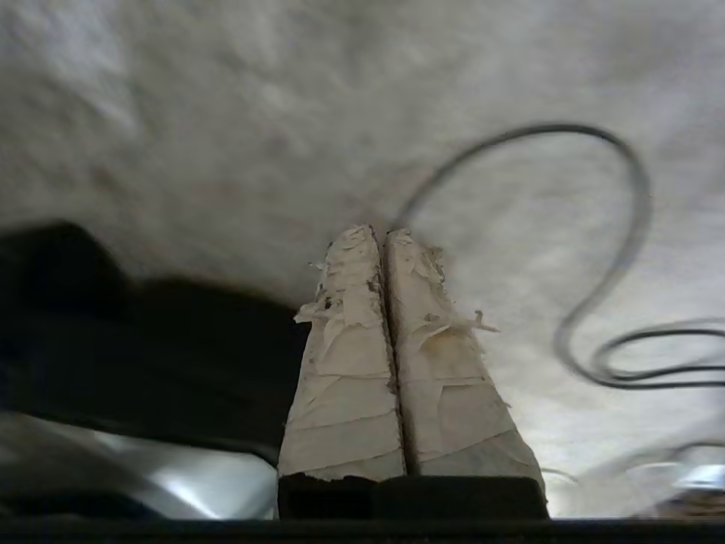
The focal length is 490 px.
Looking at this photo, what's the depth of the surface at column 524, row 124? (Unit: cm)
41.3

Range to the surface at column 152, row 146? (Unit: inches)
16.4

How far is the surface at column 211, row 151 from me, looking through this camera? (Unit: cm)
42.2

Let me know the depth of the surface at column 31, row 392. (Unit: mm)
266

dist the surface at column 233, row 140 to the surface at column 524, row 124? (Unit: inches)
9.7

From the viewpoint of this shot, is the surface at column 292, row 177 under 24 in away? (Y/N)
Y.

